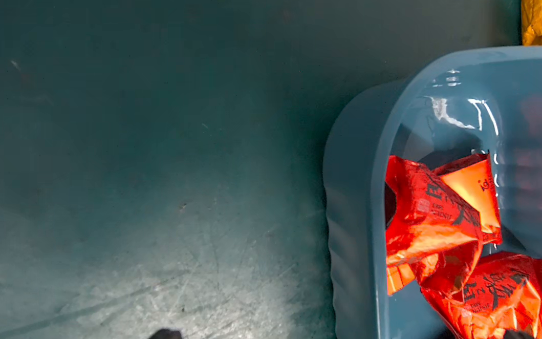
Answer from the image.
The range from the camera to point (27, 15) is 13.7 cm.
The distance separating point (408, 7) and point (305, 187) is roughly 11.2 cm.
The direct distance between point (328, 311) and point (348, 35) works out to 13.9 cm.
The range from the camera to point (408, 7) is 18.2 cm.
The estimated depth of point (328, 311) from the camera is 18.9 cm.
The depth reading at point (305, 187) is 17.6 cm.
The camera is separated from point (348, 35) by 17.3 cm.
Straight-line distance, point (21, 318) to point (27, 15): 10.1 cm.
